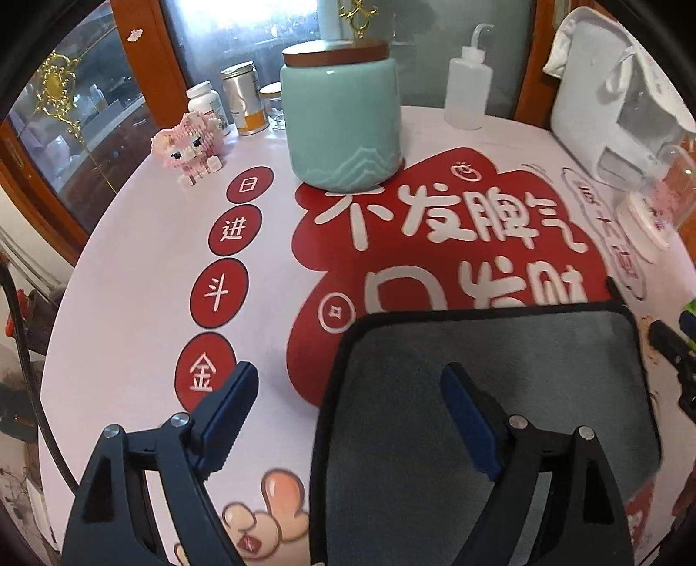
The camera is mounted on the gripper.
Please determine how far apart pixel column 406, row 374 and pixel column 554, row 404 are. Give it in inches. A rough figure will do.
~4 inches
Estimate the distance from the camera to pixel column 316, row 116. Give it in inches. A rough figure will do.
~7 inches
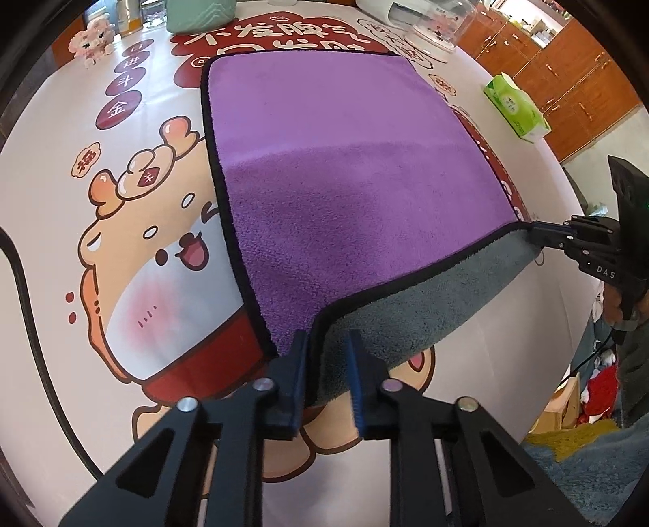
Please determine how far apart pixel column 307, row 155 and pixel column 334, row 207 are. Give it in inches. A rough figure will do.
~2 inches
Estimate the distance from the camera to pixel column 337, row 68. Give it in inches. A rough figure will do.
~8 inches
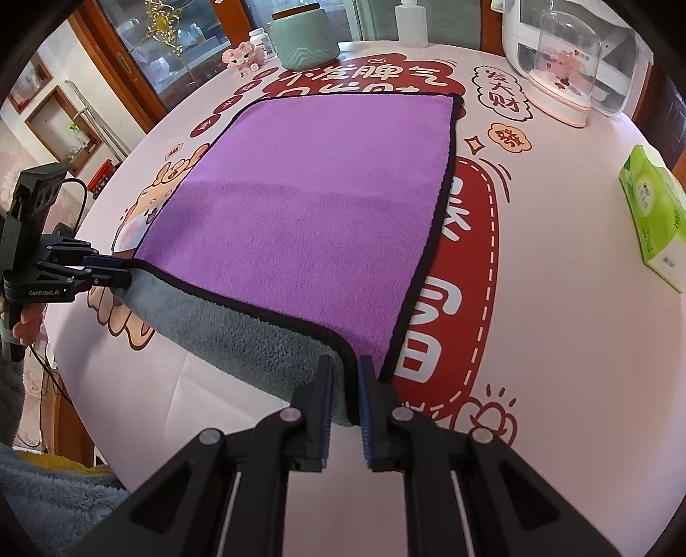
Please determine how far apart pixel column 282, row 276 and pixel column 451, row 196 are. Give it in inches. A rough figure will do.
~5 inches
Estimate the distance from the camera to pixel column 282, row 276. Give it in inches. A rough figure will do.
~7 inches
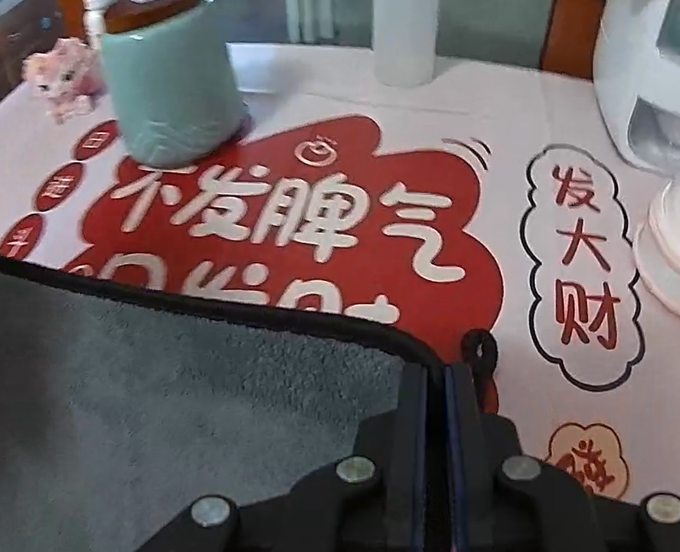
Please determine how far apart pixel column 393, row 202 and pixel column 350, row 150 are. Give it in inches. A rough figure will do.
~3 inches
Estimate the distance from the camera to pixel column 402, row 279. Give it in inches. A rough figure will do.
~11 inches
